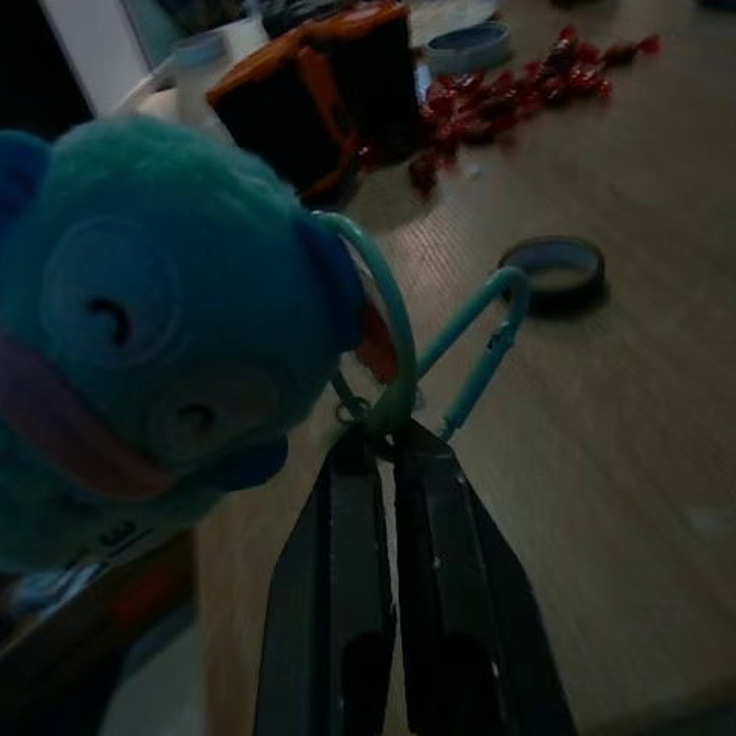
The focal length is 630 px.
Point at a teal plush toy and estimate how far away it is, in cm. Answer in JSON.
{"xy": [97, 333], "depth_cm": 9.3}
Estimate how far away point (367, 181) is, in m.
0.434
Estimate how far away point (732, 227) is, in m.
0.295
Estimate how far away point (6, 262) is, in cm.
9.7
